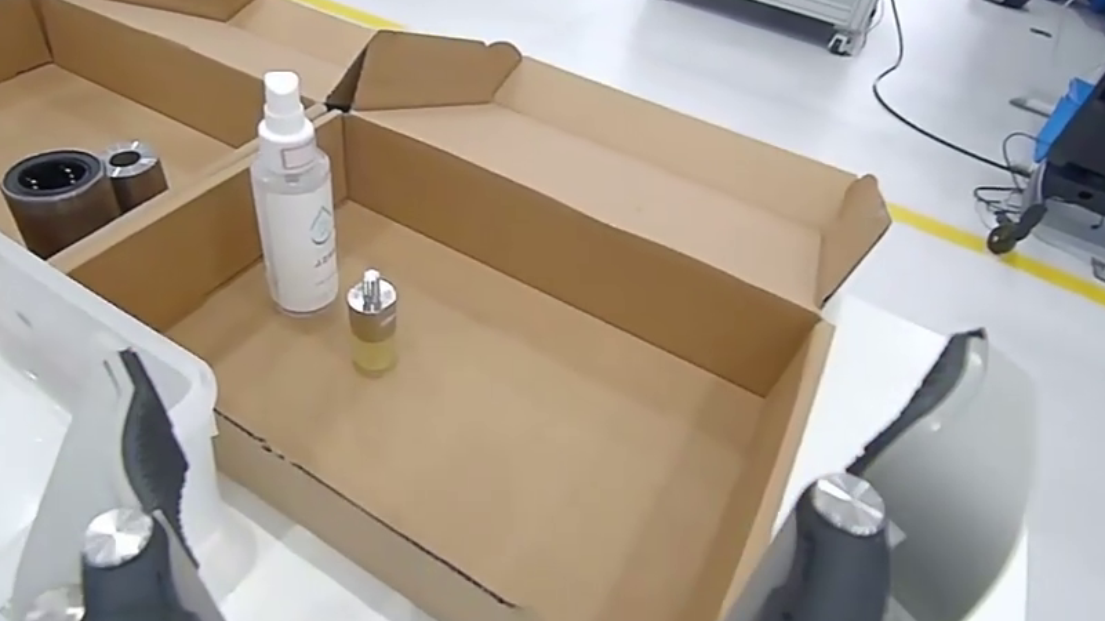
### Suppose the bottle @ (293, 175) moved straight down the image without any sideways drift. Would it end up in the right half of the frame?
no

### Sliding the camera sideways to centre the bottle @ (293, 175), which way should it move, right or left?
left

